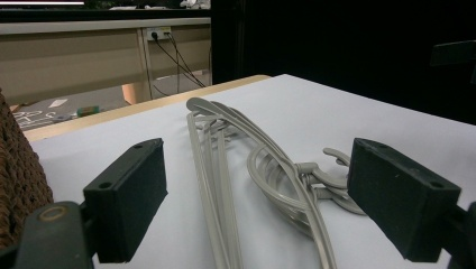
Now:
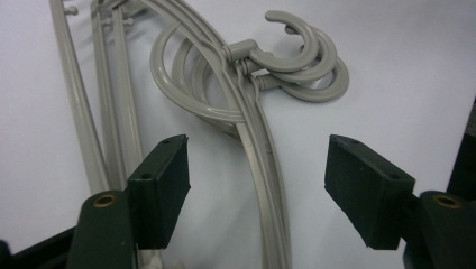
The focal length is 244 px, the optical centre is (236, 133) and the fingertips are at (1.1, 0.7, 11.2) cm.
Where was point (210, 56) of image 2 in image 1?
[286, 167]
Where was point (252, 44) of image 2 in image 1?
[314, 165]
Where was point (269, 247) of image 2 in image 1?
out of view
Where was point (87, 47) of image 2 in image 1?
[199, 148]
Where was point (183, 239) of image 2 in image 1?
out of view
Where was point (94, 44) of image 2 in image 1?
[205, 147]
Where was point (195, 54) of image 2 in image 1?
[271, 166]
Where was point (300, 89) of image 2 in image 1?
[347, 202]
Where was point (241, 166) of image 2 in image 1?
[303, 248]
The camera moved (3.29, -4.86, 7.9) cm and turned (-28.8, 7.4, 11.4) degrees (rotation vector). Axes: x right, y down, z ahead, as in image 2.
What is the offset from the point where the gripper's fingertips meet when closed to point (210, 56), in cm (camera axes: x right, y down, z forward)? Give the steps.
Match in image 1: (286, 167)
Lens distortion: small
Corrected for the turn = (286, 167) rotated by (28.8, -7.4, -11.4) degrees = (249, 33)
Shift in x = 249 - 210 = 39 px
Pixels from centre = 249 - 236 = 13 px
Depth = (focal length * move right - pixels from centre * move ahead) / shift = (244 * 3.29 - 13 * 7.9) / 39 = (802.76 - 102.7) / 39 = 700.06 / 39 = 18.0 cm
Right of the camera = (x - centre x) * depth / focal length = (210 - 236) * 18.0 / 244 = -1.9 cm
Down from the camera = (y - centre y) * depth / focal length = (56 - 133) * 18.0 / 244 = -5.7 cm
Offset = (right, down, depth) - fingertips = (-1.9, -5.7, 18.0) - (1.1, 0.7, 11.2) = (-3.0, -6.4, 6.8) cm
If I closed now, would that point be between the fingertips? no
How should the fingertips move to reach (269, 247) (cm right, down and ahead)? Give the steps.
Match in image 1: out of view, so can't triangulate
Estimated depth ≈ 13.3 cm
Right of the camera = (x - centre x) * depth / focal length = (269 - 236) * 13.3 / 244 = 1.8 cm
Down from the camera = (y - centre y) * depth / focal length = (247 - 133) * 13.3 / 244 = 6.2 cm
Offset = (right, down, depth) - fingertips = (1.8, 6.2, 13.3) - (1.1, 0.7, 11.2) = (0.7, 5.5, 2.1) cm
If I closed now, would that point be between the fingertips? no
